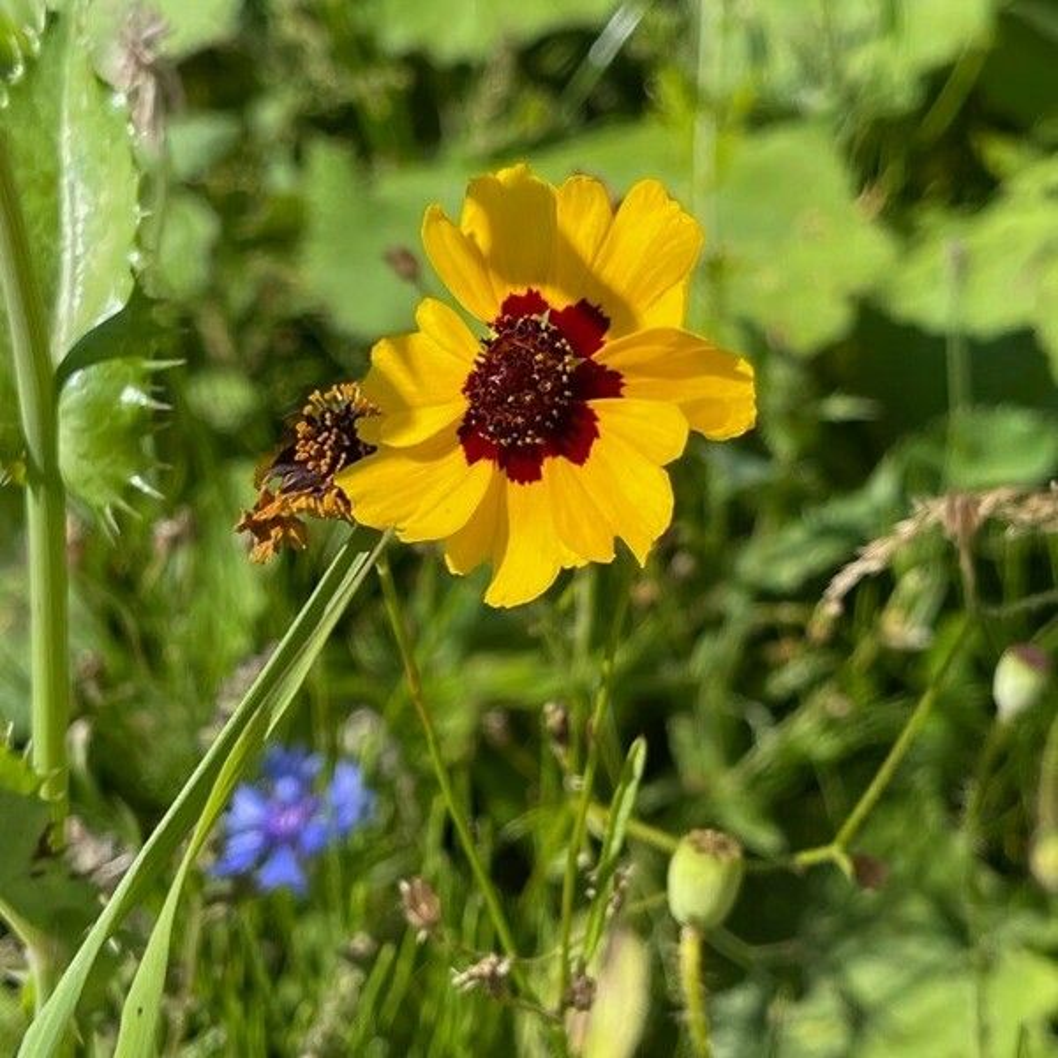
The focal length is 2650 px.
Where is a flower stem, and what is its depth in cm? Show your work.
Location: (441, 774)
Edges: (378, 566), (529, 997)
Span in the image = sqrt((529 - 378)**2 + (997 - 566)**2) = 457 px
Real span ~ 5.0 cm
Distance = focal length * real span / span in the image = 2650 * 5.0 / 457 = 29.0 cm
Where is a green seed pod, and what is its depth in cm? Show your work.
Location: (704, 879)
Edges: (693, 924), (715, 831)
Span in the image = sqrt((715 - 693)**2 + (924 - 831)**2) = 96 px
Real span ~ 1.1 cm
Distance = focal length * real span / span in the image = 2650 * 1.1 / 96 = 30.4 cm
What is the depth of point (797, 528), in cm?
43.5
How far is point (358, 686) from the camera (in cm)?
40.8
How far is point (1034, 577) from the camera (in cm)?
44.1
